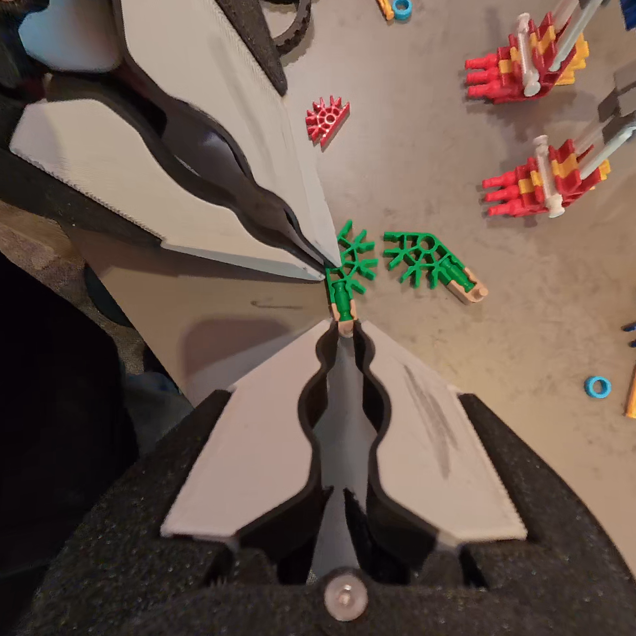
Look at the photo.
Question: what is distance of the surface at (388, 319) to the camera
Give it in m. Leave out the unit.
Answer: 0.163

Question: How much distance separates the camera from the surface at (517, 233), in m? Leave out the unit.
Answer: 0.165

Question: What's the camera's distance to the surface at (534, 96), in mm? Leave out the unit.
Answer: 175

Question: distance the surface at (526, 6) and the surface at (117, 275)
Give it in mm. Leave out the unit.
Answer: 229

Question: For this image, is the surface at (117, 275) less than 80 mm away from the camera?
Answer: No.

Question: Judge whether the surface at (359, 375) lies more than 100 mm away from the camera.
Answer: Yes.

